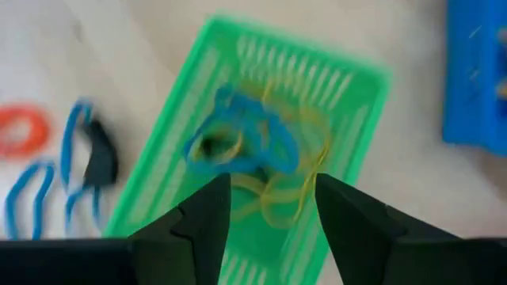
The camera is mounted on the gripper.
How far would my fingertips travel in a straight line to get to the green basket located at (240, 51)? -> 4.2 inches
How far laterally do the gripper fingers have to travel to be aligned with the blue basket located at (476, 106)? -> Right 4.7 inches
fingertips to the blue basket located at (476, 106), forward component along the approach axis only? -> 2.0 inches
